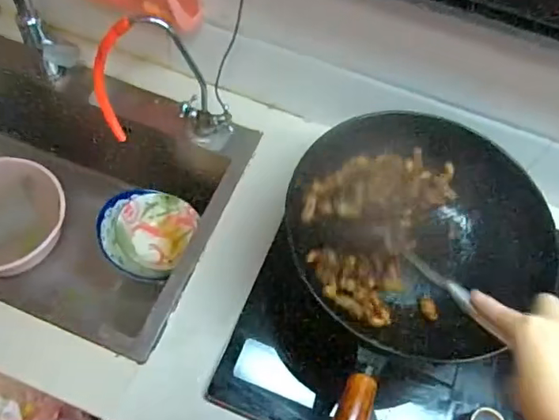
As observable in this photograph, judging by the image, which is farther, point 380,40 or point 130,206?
point 130,206

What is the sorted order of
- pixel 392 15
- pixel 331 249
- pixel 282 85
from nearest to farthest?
1. pixel 331 249
2. pixel 392 15
3. pixel 282 85

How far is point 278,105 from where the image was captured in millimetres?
939

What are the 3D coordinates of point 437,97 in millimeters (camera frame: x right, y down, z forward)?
(260, -185, 890)

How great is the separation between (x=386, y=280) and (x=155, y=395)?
34.5cm

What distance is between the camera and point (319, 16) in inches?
32.71

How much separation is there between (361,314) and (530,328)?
0.271m

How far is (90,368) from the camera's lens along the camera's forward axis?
699mm

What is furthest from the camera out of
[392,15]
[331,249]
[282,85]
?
[282,85]

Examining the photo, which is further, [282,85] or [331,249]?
[282,85]

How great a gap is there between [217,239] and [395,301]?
0.947 feet

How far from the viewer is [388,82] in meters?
0.900

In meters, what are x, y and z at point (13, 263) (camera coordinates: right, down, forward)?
(-0.475, 0.096, 0.929)

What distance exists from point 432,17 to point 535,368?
60.1 cm

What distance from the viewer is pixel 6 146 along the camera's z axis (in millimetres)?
1216

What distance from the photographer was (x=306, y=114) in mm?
952

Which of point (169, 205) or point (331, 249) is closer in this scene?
point (331, 249)

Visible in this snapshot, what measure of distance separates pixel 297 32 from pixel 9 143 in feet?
2.512

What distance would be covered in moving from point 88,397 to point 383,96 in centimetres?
65.6

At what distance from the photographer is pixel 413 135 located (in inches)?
28.96

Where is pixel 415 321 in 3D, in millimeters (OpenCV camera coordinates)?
(173, 142, 684)

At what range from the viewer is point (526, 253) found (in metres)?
0.708

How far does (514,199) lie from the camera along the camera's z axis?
71.0 centimetres
